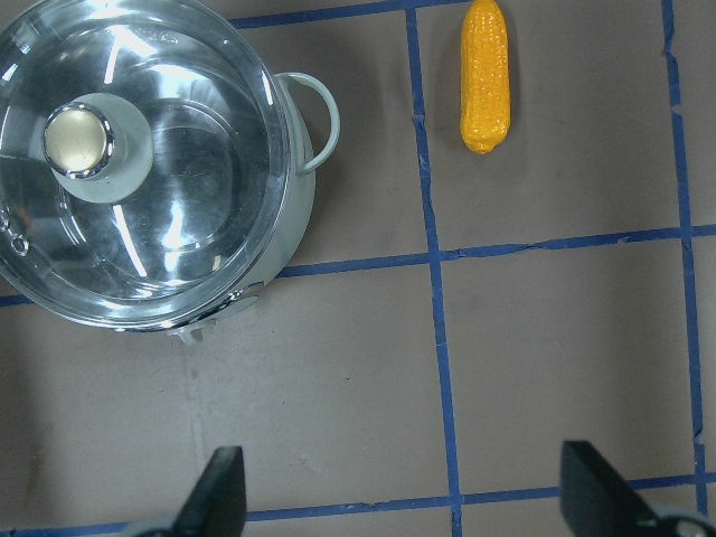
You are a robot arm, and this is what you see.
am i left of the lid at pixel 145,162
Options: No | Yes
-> No
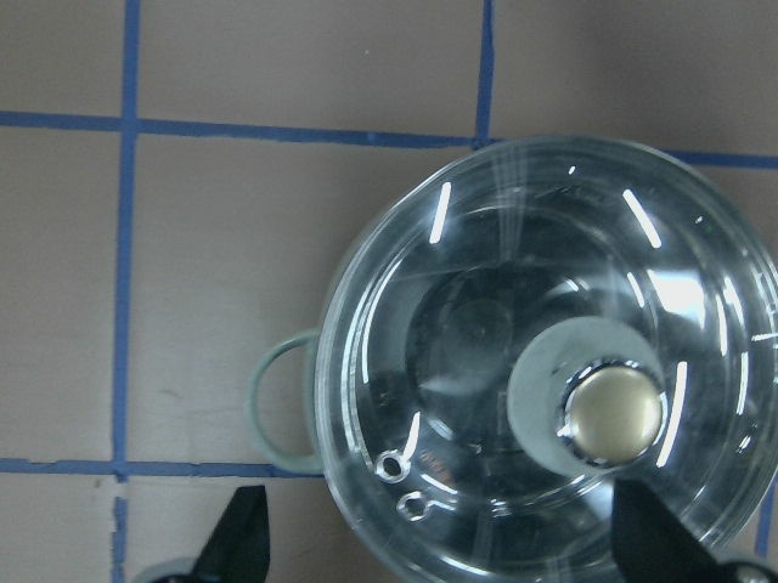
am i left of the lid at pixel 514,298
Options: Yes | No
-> Yes
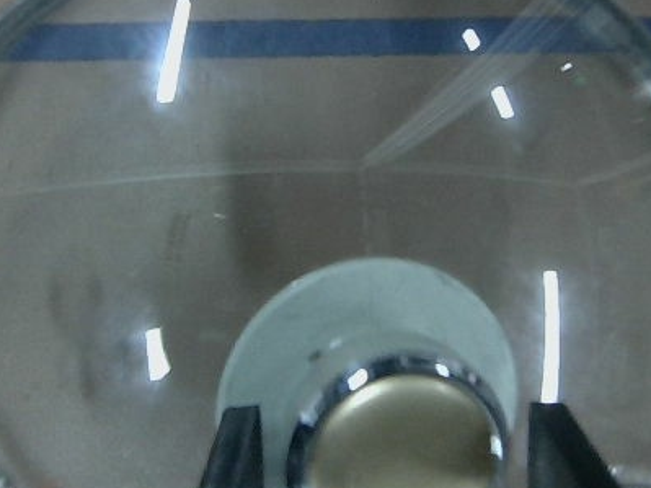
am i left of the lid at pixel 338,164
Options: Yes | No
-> No
